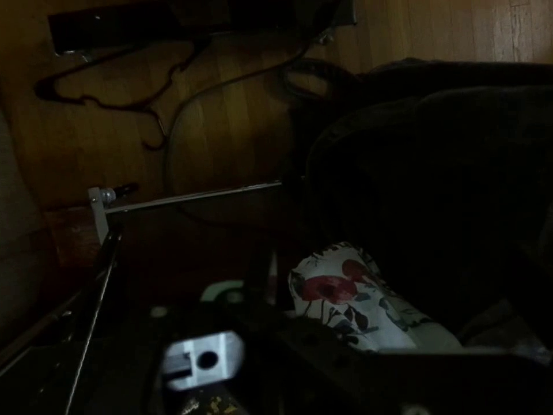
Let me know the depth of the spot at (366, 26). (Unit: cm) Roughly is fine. 103
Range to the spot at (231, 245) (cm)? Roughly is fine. 105
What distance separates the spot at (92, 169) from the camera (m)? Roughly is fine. 1.08
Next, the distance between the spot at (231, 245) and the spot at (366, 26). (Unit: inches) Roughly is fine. 25
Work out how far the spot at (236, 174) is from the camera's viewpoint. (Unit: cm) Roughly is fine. 108
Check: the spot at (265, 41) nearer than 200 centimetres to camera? yes
